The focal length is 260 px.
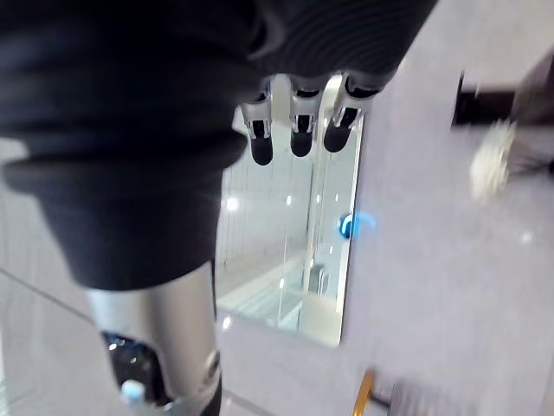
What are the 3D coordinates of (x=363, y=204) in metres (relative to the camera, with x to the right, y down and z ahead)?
(0.168, -0.023, 0.461)

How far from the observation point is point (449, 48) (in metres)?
0.38

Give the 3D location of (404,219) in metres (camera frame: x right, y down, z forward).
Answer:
(0.223, 0.003, 0.430)

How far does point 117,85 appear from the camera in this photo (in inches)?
1.63

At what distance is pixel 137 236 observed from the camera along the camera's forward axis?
56 millimetres

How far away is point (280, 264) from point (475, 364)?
1.162 feet

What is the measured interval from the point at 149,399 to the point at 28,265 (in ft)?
3.77

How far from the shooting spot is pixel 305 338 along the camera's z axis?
53.7cm

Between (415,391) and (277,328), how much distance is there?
267 mm

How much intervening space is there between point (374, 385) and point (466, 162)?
0.40 m

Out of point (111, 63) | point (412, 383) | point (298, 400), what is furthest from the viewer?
point (298, 400)

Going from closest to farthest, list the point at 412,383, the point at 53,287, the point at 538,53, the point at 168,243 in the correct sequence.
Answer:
the point at 168,243, the point at 538,53, the point at 412,383, the point at 53,287

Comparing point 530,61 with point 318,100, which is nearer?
point 318,100

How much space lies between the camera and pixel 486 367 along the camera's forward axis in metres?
0.39

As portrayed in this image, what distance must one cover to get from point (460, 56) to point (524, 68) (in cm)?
8.0

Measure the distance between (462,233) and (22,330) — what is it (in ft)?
4.41

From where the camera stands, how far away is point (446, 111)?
389mm

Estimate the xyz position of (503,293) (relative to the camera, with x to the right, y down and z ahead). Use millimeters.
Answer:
(336, 108, 372)

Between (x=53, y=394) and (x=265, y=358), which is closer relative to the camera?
(x=265, y=358)

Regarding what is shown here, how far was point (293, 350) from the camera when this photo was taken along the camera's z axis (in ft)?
1.82

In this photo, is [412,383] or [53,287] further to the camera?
[53,287]

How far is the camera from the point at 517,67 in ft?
1.12

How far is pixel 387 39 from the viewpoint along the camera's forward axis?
6.2 cm
